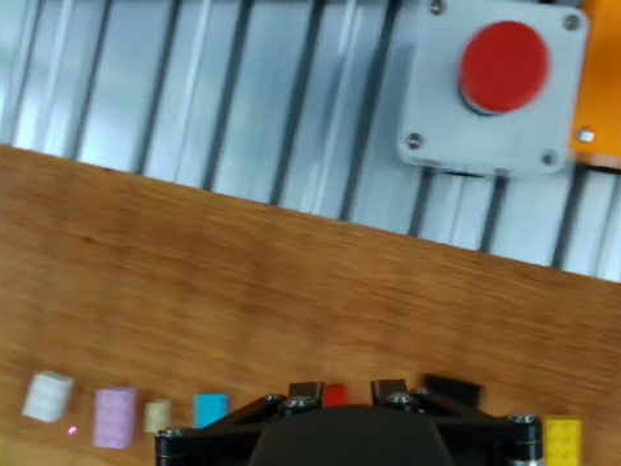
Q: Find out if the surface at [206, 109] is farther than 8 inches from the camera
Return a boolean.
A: true
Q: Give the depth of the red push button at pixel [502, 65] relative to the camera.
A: The red push button at pixel [502, 65] appears at a camera distance of 0.220 metres.
